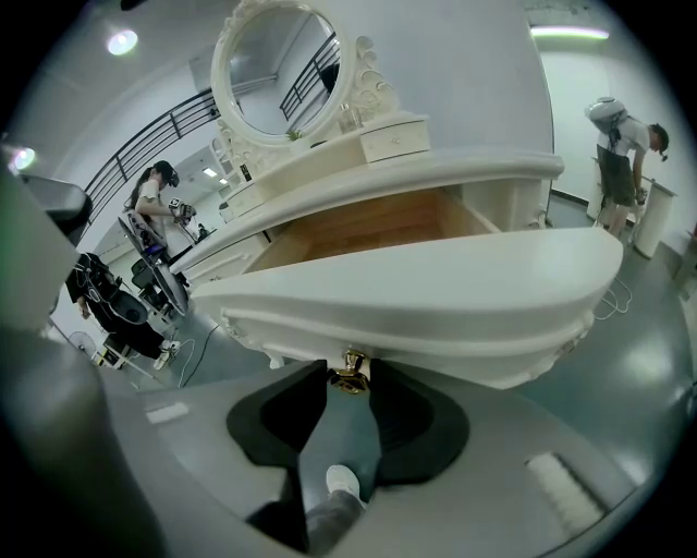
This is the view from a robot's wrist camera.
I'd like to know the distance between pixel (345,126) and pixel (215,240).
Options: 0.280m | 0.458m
0.458m

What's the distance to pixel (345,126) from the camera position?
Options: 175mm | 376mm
376mm

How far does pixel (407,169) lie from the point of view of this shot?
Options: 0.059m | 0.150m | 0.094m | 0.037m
0.150m

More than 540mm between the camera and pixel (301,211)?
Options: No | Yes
No

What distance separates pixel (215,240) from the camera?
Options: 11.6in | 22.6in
11.6in

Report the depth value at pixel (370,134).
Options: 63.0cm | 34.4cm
34.4cm

